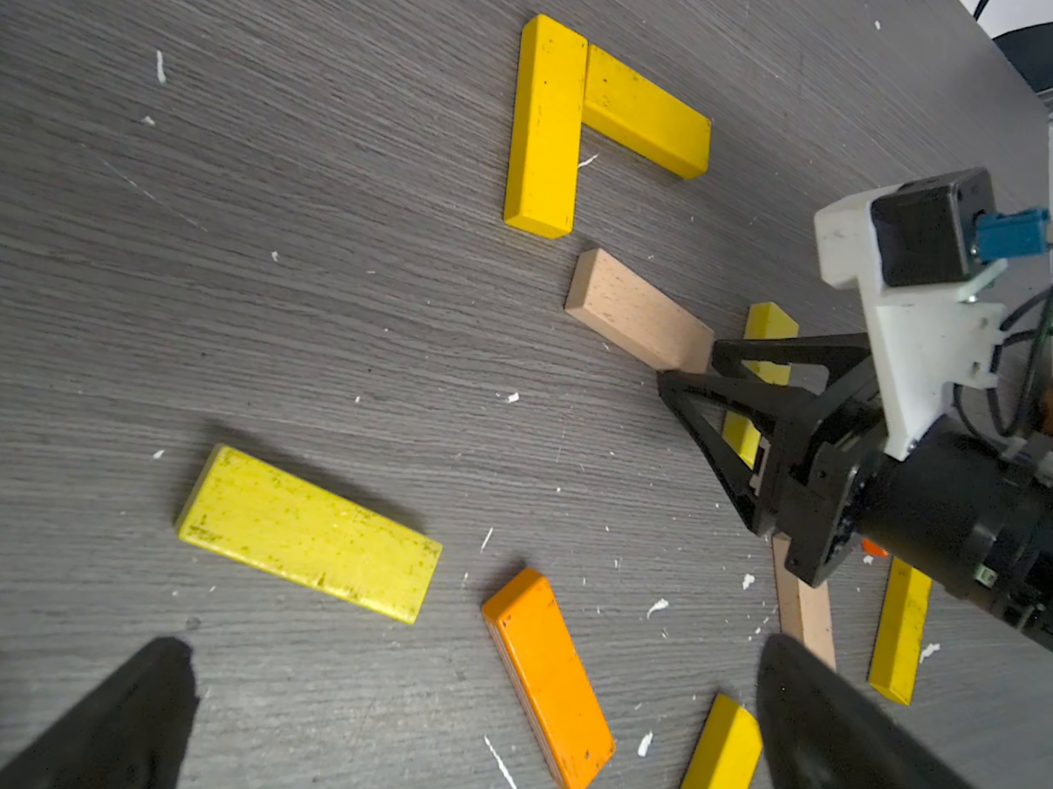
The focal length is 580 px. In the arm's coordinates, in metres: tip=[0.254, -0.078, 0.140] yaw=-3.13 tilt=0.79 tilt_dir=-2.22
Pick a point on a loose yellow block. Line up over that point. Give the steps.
Loose yellow block: at (311, 534)
Where the gripper would land: (280, 550)
Offset right in the image ≈ 0.010 m
Offset up in the image ≈ 0.004 m
Image right, in the arm's axes = (cos(yaw), sin(yaw)) = (cos(-3.13), sin(-3.13)) = (-1.000, -0.012)
Image up, in the arm's axes = (-sin(yaw), cos(yaw)) = (0.012, -1.000)
Move = offset right × image right + offset up × image up = 0.010 × (-1.000, -0.012) + 0.004 × (0.012, -1.000) = (-0.010, -0.004) m
Goal = tip + move = (0.254, -0.078) + (-0.010, -0.004) = (0.244, -0.082) m
Distance to move = √((-0.010)² + (-0.004)²) = 0.011 m
Lined up before moving (within 0.02 m)? 0.011 < 0.02, so yes
